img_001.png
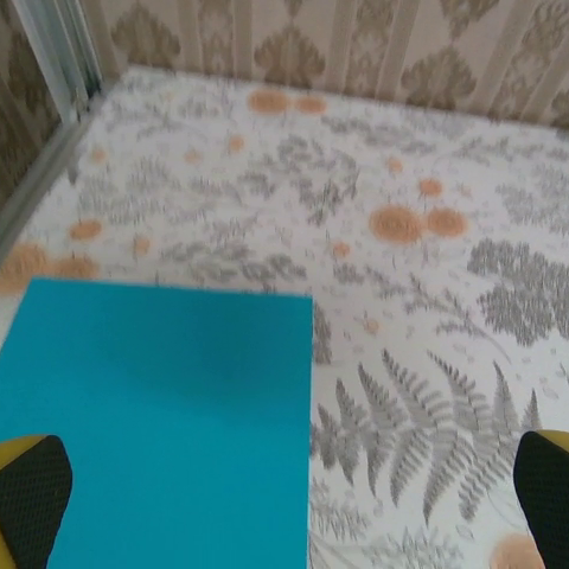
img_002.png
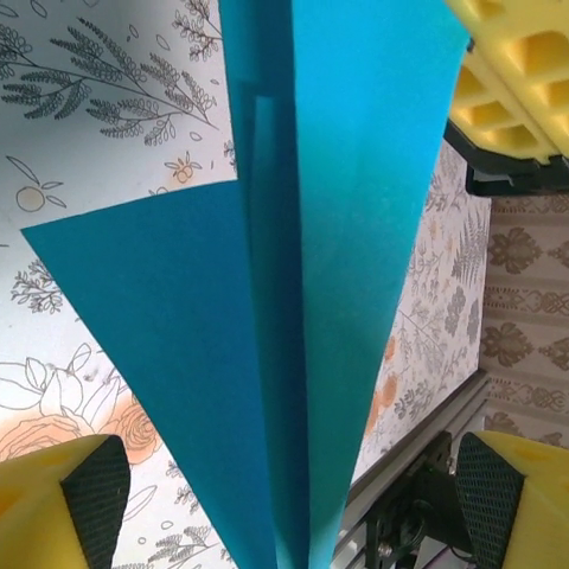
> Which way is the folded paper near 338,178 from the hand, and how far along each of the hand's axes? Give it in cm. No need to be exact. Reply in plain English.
1 centimetre to the right, 6 centimetres up and 0 centimetres forward, relative to the hand.
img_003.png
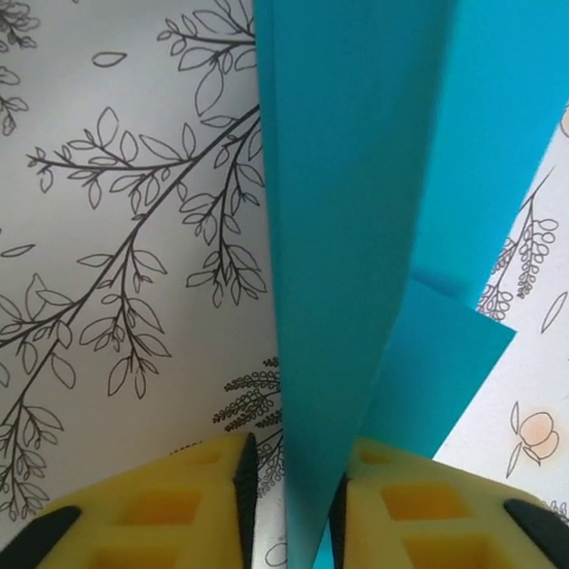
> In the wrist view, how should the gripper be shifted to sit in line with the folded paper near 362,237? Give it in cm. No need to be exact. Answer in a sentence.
That's 1 centimetre to the right and 5 centimetres up.
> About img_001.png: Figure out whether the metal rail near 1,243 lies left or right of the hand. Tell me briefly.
My answer: left.
